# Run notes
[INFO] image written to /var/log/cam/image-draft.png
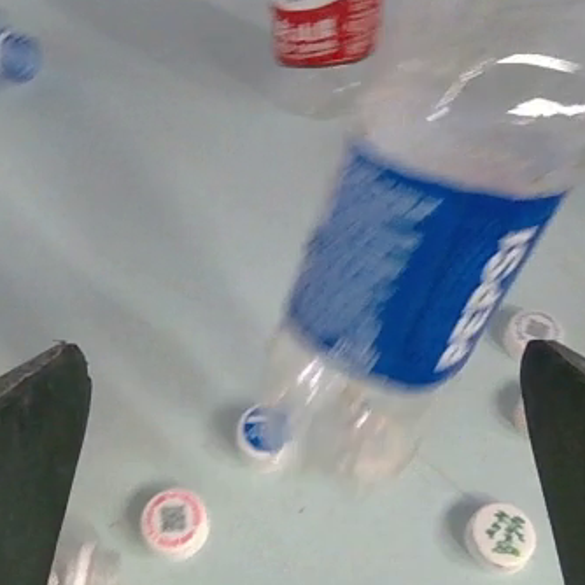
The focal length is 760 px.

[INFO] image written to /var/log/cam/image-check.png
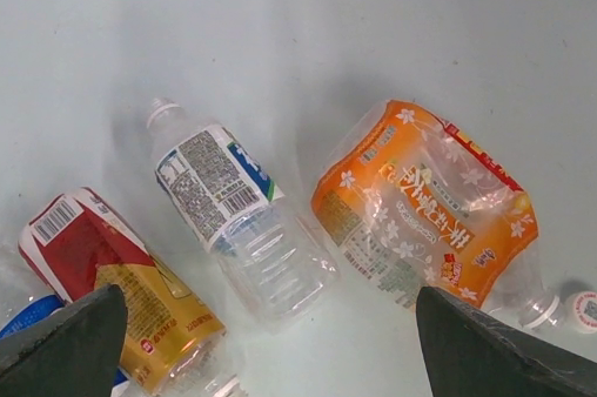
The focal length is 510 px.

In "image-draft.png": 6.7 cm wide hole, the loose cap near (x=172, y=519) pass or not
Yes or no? yes
